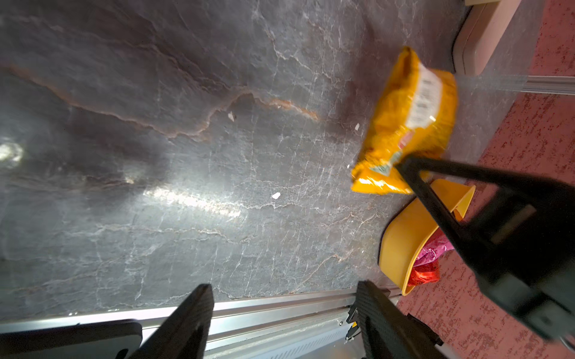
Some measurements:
Q1. Estimate how far the spot at pixel <432, 311> lies from the spot at pixel <505, 112> in the physical scene. [centimeters] Roughly is fine. Answer in a sentence.
A1. Between the spot at pixel <505, 112> and the spot at pixel <432, 311>, the distance is 63 cm.

Q2. Estimate the distance between the camera and the spot at pixel <57, 322>. [centimeters] Roughly is fine. Answer in a sentence.
A2. The distance from the camera to the spot at pixel <57, 322> comes out to 12 cm.

Q3. The spot at pixel <266, 291>: less than 10 cm from camera? True or false?
A3. false

Q4. Is it the case that the spot at pixel <432, 311> is closer to the camera than the spot at pixel <391, 102>? True or false?
A4. false

